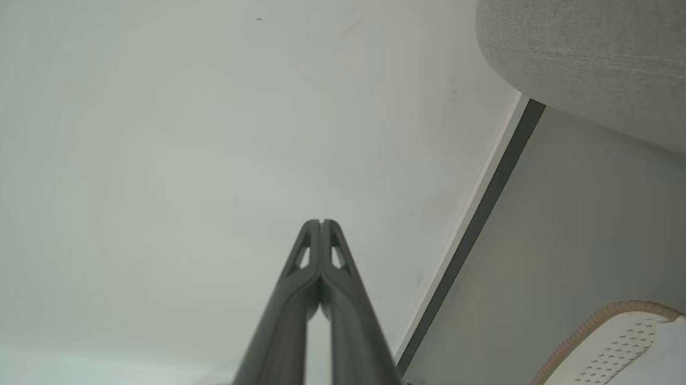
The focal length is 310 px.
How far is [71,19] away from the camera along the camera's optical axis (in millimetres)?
483

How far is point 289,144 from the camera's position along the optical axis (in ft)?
2.061

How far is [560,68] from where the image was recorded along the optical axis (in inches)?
9.85

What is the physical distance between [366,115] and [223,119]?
282 mm

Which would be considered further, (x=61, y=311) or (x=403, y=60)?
(x=61, y=311)

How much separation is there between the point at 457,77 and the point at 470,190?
262mm

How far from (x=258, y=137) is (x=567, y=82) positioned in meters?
0.505

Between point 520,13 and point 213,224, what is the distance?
66.3 centimetres

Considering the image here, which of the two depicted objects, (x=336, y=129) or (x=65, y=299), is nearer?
(x=336, y=129)

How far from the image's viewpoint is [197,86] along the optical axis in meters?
0.558

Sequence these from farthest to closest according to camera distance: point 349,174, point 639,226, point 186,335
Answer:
point 186,335 > point 349,174 > point 639,226

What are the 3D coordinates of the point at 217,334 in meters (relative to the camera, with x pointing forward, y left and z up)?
(0.861, 0.376, -0.427)

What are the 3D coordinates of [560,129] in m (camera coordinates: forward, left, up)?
(0.613, -0.424, 0.122)

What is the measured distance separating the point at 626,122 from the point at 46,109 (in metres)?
0.843

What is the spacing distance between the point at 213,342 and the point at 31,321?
1.686 feet

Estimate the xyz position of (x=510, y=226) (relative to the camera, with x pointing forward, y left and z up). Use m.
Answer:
(0.699, -0.377, -0.078)

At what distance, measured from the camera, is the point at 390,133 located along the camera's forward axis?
0.641 m

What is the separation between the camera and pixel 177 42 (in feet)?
1.714

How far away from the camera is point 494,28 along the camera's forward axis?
0.317 metres

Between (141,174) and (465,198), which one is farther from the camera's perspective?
(465,198)

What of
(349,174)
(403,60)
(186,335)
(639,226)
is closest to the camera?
(639,226)

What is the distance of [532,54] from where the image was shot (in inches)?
10.77

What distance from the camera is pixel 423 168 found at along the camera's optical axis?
688 mm
